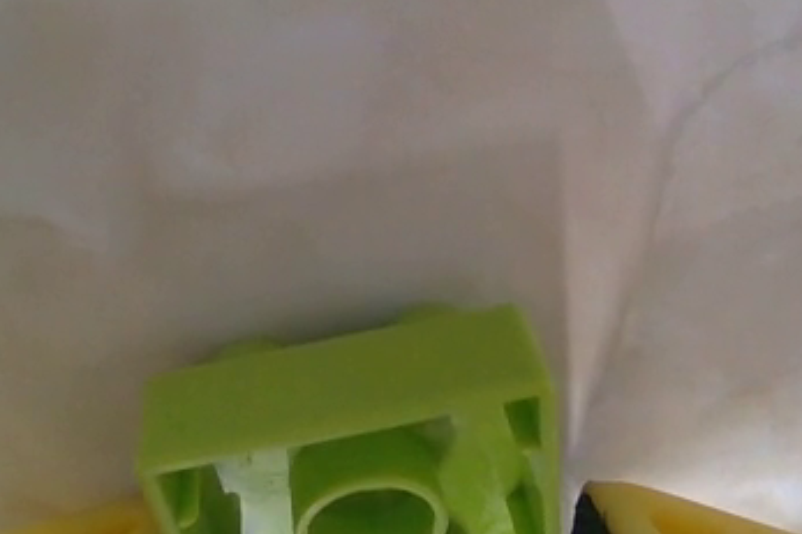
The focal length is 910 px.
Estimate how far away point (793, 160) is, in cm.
7.7
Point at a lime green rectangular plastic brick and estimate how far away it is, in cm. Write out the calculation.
Pixel: (431, 412)
Edge pixels: (163, 528), (559, 521)
Size in pixels = √((559 - 163)² + (528 - 521)²) = 396 px
True size ≈ 3.2 cm
Depth = focal length · true size / size in pixels = 910 · 3.2 / 396 = 7.4 cm
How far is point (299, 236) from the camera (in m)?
0.074
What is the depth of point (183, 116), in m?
0.067
